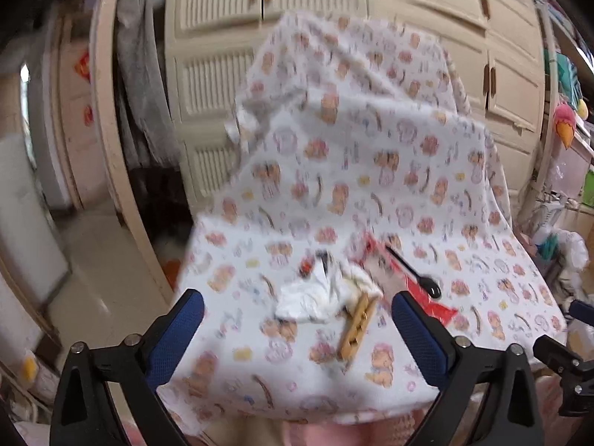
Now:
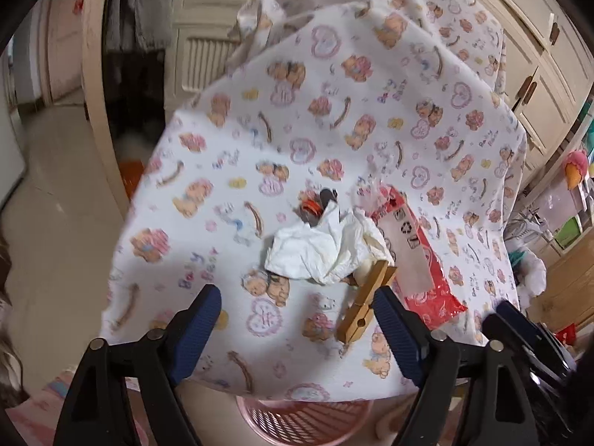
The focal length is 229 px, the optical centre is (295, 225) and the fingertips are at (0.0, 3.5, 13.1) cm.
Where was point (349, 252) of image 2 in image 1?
[335, 292]
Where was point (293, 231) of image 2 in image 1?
[292, 287]
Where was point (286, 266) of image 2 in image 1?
[289, 312]
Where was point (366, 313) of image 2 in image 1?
[356, 334]
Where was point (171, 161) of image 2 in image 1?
[202, 255]
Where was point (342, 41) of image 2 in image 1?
[297, 134]
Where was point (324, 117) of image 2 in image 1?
[306, 198]
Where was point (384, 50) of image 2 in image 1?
[330, 127]
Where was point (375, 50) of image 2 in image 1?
[324, 129]
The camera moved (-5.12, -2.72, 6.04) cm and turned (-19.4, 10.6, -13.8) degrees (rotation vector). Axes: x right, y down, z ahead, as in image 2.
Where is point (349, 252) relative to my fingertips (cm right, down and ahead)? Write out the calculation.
Same point in image 1: (335, 292)
Lens distortion: small
With the camera's turn undone = (335, 292) rotated by (19.4, -10.6, 13.8) degrees = (284, 215)
Disparity in x = 284 - 349 = -65 px
Pixels from centre = 284 - 295 = -11 px
Depth = (focal length × move right - pixels from centre × move ahead) / disparity = (229 × (-5.12) - (-11) × 6.04) / (-65) = (-1172.48 - (-66.44)) / (-65) = -1106.04 / (-65) = 17.0 cm
Right of the camera = (x - centre x) × depth / focal length = (349 - 295) × 17.0 / 229 = 4.0 cm
Down from the camera = (y - centre y) × depth / focal length = (252 - 225) × 17.0 / 229 = 2.0 cm
From the fingertips = (right, down, depth) - fingertips = (4.0, 2.0, 17.0) - (0.0, 3.5, 13.1) = (4.0, -1.5, 3.9) cm
Would the fingertips close on that exact spot? no
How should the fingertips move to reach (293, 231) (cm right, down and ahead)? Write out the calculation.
Same point in image 1: (292, 287)
Lens distortion: small
With the camera's turn undone = (292, 287) rotated by (19.4, -10.6, 13.8) degrees = (244, 201)
Disparity in x = 244 - 293 = -49 px
Pixels from centre = 244 - 295 = -51 px
Depth = (focal length × move right - pixels from centre × move ahead) / disparity = (229 × (-5.12) - (-51) × 6.04) / (-49) = (-1172.48 - (-308.04)) / (-49) = -864.44 / (-49) = 17.6 cm
Right of the camera = (x - centre x) × depth / focal length = (293 - 295) × 17.6 / 229 = -0.2 cm
Down from the camera = (y - centre y) × depth / focal length = (231 - 225) × 17.6 / 229 = 0.5 cm
From the fingertips = (right, down, depth) - fingertips = (-0.2, 0.5, 17.6) - (0.0, 3.5, 13.1) = (-0.2, -3.0, 4.5) cm
Would the fingertips close on that exact spot? no
